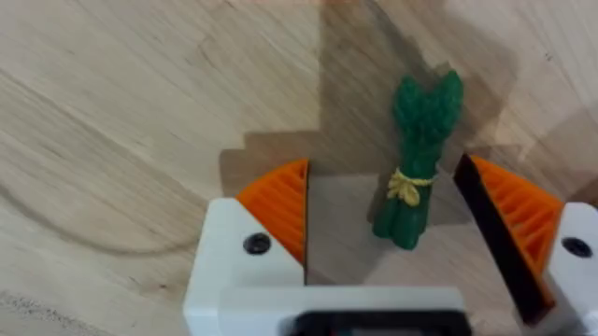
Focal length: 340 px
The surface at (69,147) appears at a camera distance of one hundred fifty-one millimetres.
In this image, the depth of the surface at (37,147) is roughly one hundred fifty-three millimetres.
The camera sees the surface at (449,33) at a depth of one hundred thirty-two millimetres.
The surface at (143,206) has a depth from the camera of one hundred sixty-nine millimetres.
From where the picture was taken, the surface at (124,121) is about one hundred forty-eight millimetres away.
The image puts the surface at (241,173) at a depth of one hundred fifty-nine millimetres.
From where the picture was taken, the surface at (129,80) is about one hundred forty millimetres away.
